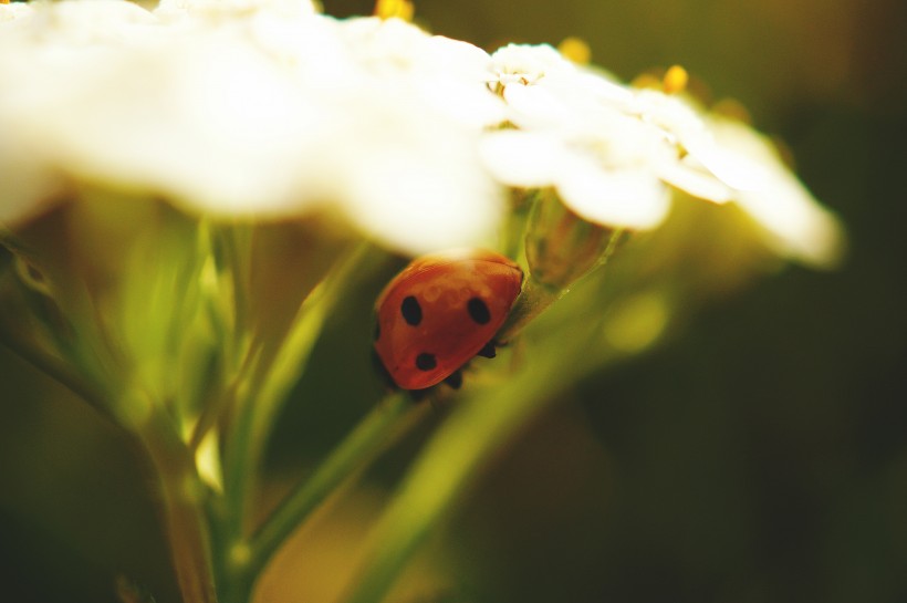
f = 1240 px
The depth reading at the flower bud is 5 cm.
